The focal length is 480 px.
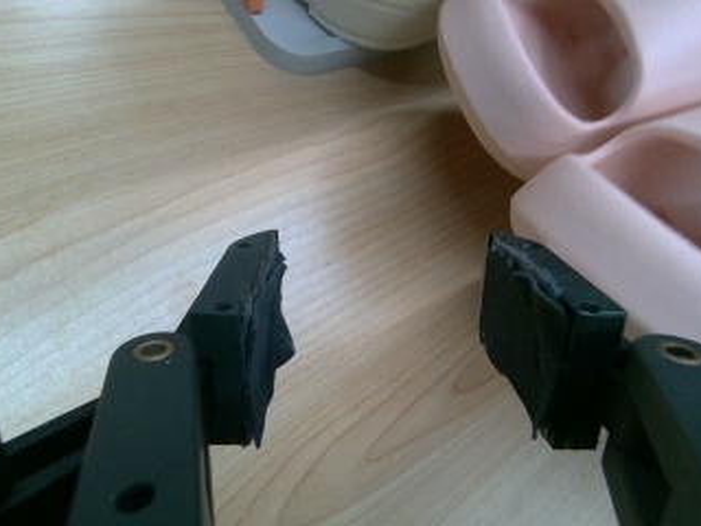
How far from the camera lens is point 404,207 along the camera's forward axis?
23.2cm

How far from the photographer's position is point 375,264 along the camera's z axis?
21.2cm

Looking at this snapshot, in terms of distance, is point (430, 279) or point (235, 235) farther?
point (430, 279)

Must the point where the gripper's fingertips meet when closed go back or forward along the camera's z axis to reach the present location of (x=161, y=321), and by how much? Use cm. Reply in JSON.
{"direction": "forward", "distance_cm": 5.3}

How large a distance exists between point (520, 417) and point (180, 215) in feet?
0.548

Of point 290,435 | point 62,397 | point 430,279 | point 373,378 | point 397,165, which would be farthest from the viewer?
point 397,165

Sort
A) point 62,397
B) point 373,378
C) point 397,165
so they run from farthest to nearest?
point 397,165
point 373,378
point 62,397

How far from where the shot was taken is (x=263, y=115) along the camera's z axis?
0.724ft

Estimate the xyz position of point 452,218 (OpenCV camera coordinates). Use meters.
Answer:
(0.051, -0.023, 0.242)

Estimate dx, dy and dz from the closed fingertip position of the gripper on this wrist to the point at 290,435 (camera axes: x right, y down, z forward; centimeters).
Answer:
(-2.8, 5.9, 5.5)

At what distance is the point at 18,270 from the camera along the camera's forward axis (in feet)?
0.502

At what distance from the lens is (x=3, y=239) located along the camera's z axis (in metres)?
0.155

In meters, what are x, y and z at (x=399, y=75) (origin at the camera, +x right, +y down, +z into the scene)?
(0.028, -0.107, 0.271)

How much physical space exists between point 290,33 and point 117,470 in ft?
0.751

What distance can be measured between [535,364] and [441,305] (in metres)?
0.134

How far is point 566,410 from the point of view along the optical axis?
0.261 feet

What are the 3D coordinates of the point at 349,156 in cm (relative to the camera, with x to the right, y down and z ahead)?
(-0.1, -5.2, 23.1)

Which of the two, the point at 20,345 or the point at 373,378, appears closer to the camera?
the point at 20,345

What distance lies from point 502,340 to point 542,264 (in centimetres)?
1.7

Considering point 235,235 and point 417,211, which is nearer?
point 235,235

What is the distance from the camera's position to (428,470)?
183 millimetres

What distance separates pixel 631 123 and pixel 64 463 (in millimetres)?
198

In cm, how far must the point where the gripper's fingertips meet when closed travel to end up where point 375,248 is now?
10.4

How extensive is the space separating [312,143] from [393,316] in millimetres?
90

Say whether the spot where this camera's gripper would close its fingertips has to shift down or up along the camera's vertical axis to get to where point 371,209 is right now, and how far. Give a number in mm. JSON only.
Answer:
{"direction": "up", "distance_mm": 27}

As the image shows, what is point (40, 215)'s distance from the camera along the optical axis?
0.533 feet

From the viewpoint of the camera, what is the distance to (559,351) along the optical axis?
7.6cm
